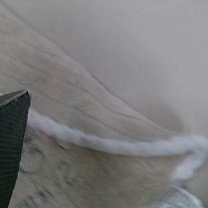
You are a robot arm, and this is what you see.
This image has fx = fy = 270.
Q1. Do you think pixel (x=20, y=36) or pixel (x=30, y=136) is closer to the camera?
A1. Pixel (x=30, y=136)

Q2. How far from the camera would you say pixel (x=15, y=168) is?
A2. 8.7 centimetres

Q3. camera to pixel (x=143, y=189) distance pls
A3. 14.1 centimetres

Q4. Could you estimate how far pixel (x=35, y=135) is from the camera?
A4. 14.2 centimetres

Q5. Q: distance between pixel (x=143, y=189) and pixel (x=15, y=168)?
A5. 7.6 centimetres

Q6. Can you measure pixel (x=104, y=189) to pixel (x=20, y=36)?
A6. 10.8 centimetres

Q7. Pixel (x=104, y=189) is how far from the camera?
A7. 13.8 centimetres

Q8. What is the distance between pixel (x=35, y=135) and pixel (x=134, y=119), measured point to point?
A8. 5.6 centimetres

